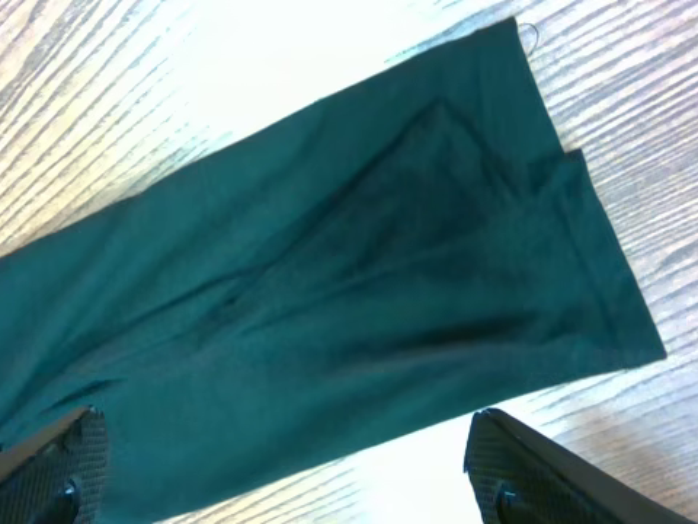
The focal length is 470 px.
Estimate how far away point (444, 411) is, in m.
0.28
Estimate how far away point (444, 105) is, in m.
0.23
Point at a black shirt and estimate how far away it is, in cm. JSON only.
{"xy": [306, 291], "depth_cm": 27.8}
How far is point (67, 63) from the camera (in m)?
0.27
